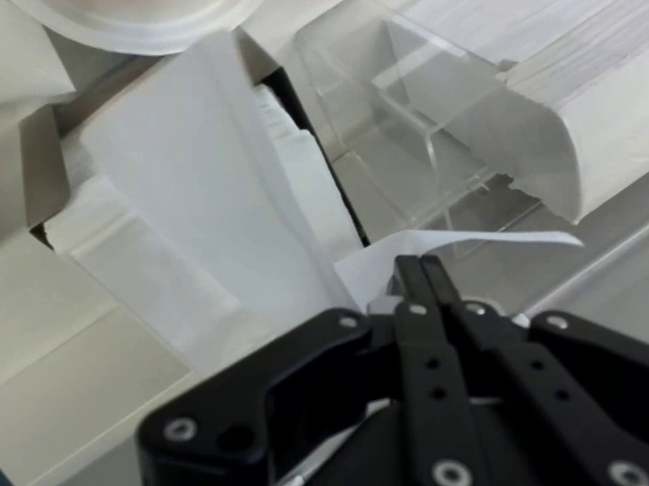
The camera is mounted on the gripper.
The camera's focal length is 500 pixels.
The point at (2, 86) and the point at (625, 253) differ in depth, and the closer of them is the point at (2, 86).
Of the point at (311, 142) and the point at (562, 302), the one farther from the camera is the point at (562, 302).
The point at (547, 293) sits 32.5 cm from the camera.
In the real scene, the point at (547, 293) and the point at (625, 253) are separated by 5.8 cm, point to point.
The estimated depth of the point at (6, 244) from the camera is 33.6 cm.
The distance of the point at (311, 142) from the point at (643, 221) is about 24.6 cm.
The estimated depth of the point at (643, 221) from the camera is 33.4 cm.
